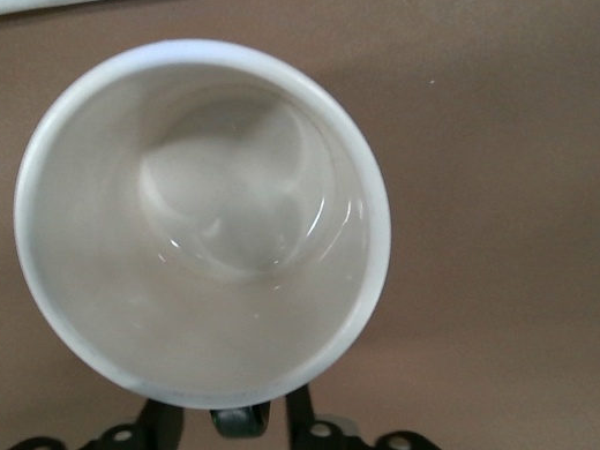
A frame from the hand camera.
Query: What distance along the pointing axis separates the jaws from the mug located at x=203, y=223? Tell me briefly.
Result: Estimated 0.031 meters.
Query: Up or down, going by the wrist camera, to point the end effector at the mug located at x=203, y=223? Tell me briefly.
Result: I'd say up.
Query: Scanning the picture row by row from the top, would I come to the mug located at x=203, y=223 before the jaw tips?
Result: Yes.
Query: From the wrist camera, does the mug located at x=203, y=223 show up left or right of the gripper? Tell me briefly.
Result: My answer: left.
